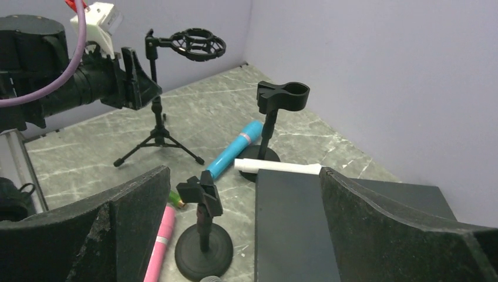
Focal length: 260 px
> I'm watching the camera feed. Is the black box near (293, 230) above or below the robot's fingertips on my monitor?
below
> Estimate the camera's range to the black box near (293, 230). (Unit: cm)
approx. 48.3 centimetres
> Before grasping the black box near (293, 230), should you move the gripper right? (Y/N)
Y
